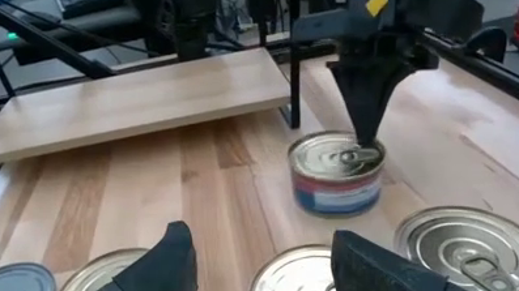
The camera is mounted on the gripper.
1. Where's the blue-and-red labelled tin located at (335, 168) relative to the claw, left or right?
right
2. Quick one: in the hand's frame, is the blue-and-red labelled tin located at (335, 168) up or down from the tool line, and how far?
down: 7.0 cm
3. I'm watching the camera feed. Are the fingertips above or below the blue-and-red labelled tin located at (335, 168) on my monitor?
below
